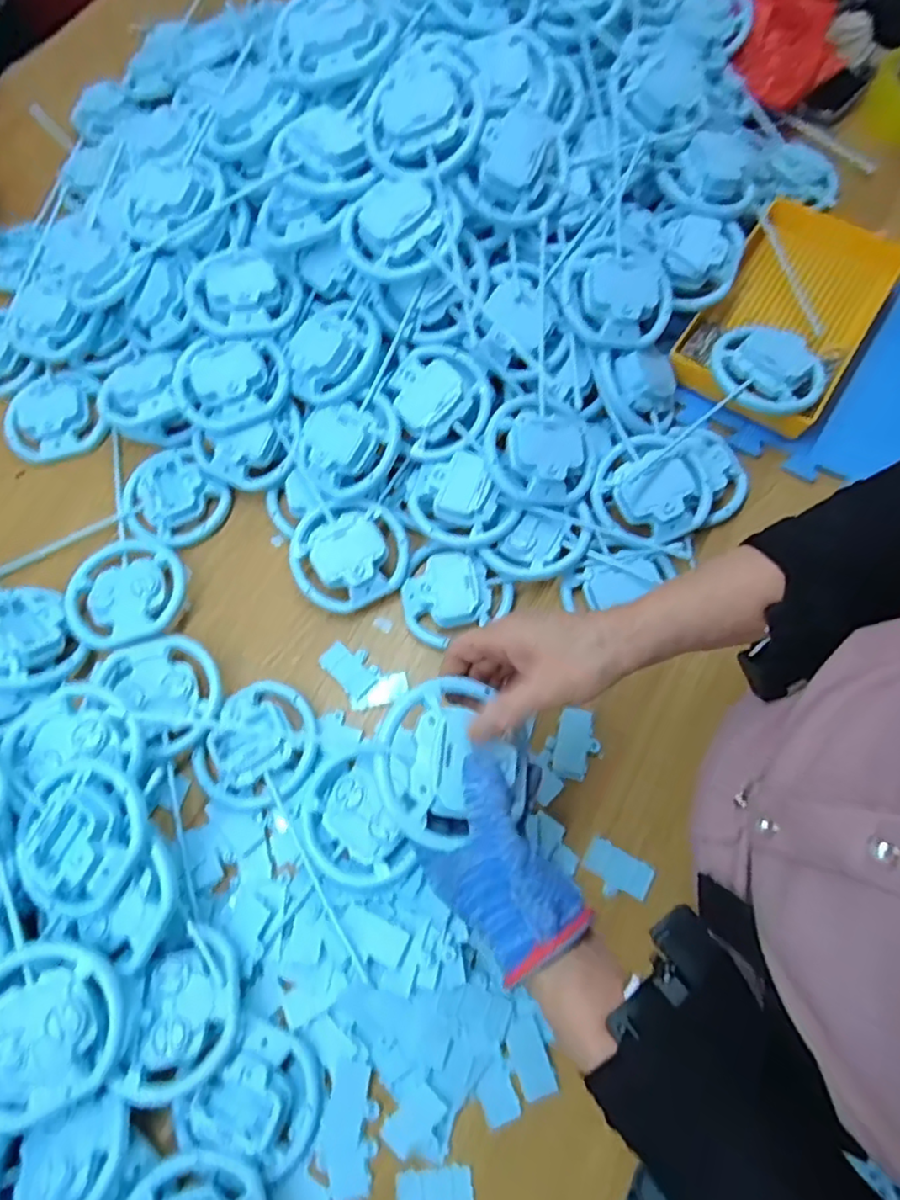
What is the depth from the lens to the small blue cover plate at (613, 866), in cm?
48.8
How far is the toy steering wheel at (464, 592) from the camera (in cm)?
55.1
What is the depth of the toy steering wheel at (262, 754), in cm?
51.7
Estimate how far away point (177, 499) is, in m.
0.589
